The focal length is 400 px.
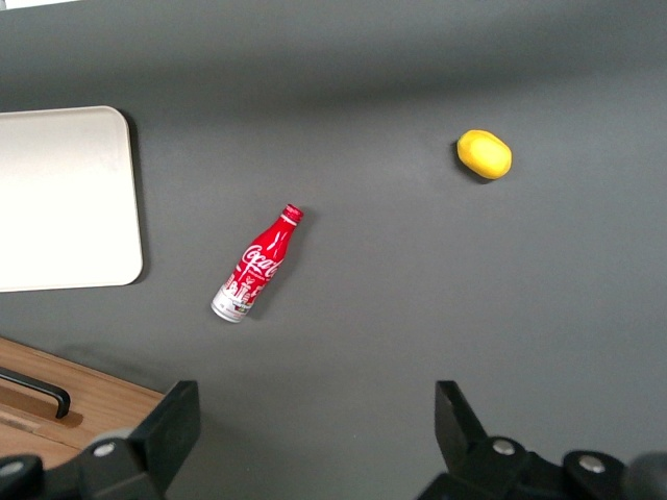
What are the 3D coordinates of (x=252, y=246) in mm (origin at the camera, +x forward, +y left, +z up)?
(572, 122, 6)

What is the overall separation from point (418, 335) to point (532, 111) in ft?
1.213

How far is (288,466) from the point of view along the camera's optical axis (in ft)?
2.066

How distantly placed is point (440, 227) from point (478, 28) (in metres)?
0.291

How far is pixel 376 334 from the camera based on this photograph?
611mm

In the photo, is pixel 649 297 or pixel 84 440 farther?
pixel 649 297

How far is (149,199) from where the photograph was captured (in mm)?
603

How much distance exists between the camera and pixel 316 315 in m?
0.610

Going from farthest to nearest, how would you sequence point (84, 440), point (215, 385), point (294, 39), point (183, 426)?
1. point (215, 385)
2. point (294, 39)
3. point (84, 440)
4. point (183, 426)

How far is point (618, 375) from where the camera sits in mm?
610

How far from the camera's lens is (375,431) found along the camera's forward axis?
62.3 centimetres

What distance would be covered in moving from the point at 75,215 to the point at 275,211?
308 millimetres

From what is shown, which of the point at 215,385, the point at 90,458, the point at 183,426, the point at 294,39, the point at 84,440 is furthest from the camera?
the point at 215,385

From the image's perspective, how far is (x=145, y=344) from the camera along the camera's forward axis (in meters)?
0.620

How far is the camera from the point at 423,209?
59.5cm

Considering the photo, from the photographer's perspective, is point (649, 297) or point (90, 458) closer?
point (90, 458)

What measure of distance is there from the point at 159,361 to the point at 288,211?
12.37 inches

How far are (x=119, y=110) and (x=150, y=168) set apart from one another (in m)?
0.096

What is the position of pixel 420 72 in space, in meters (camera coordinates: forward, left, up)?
(0.579, -0.119, 0.259)

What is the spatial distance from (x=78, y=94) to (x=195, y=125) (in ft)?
0.597

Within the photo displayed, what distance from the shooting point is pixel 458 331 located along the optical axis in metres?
0.608

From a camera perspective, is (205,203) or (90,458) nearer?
(90,458)

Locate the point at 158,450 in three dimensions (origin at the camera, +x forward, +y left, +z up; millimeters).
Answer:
(110, 49, -55)
